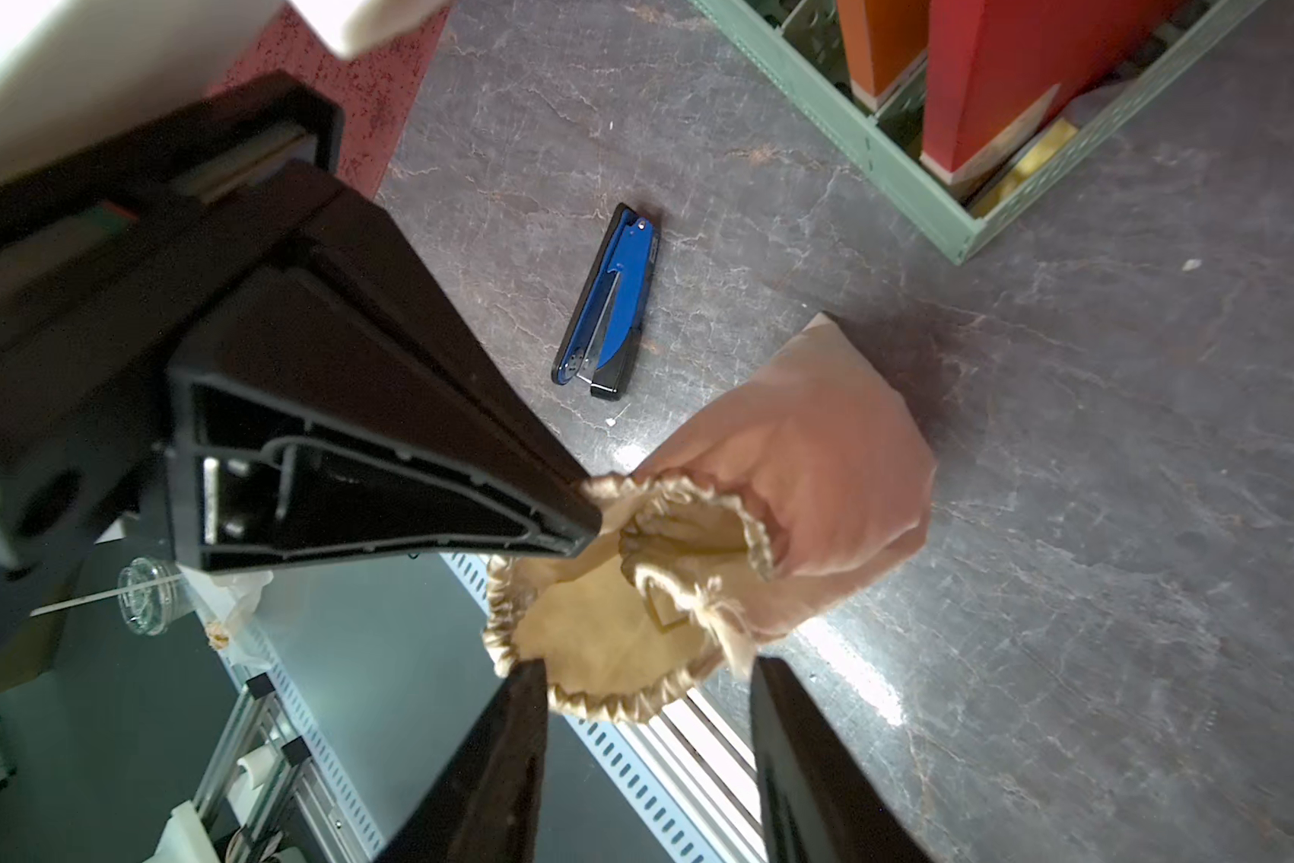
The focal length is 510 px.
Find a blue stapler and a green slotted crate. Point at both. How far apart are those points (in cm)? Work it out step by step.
Blue stapler: at (602, 336), depth ~ 44.5 cm
Green slotted crate: at (784, 25), depth ~ 30.5 cm
Difference in the image plane ~ 19.8 cm
Depth difference = 44.5 - 30.5 = 14.0 cm
Straight-line distance = sqrt(difference in the image plane**2 + depth difference**2) = sqrt(19.8**2 + 14.0**2) = 24.2 cm
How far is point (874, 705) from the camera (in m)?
0.379
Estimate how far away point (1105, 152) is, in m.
0.311
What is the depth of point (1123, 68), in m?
0.286
